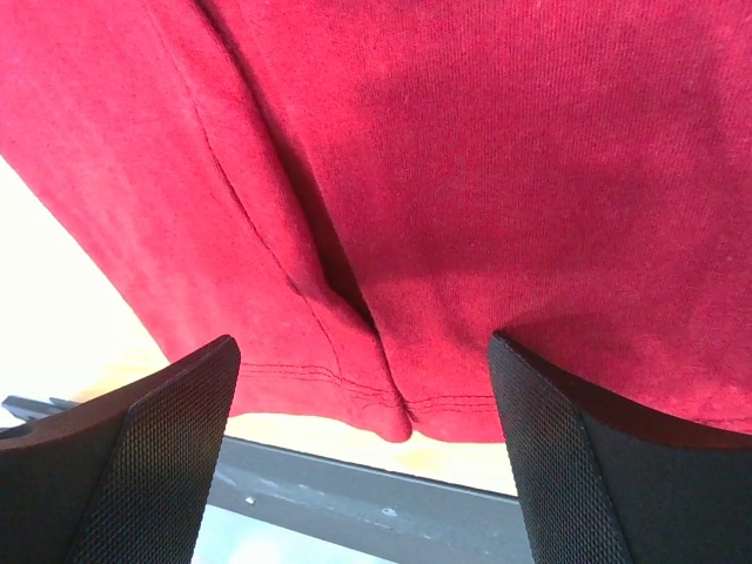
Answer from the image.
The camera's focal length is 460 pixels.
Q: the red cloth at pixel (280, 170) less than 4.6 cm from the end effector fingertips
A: No
